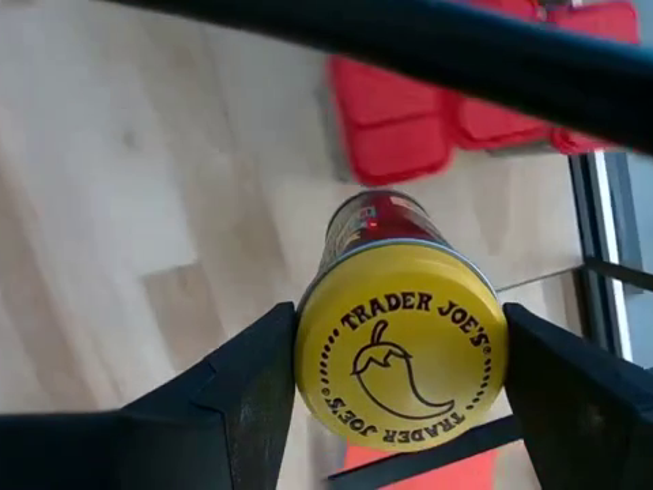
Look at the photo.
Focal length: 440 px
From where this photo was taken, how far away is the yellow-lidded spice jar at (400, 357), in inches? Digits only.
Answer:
3.7
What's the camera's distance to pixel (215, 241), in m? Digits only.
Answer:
0.315
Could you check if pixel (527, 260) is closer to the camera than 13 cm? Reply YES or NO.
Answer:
NO
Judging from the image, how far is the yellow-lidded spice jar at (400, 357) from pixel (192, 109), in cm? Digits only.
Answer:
25.9
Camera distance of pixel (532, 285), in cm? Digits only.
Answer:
34.2
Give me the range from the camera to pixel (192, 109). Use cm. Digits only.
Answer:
30.1
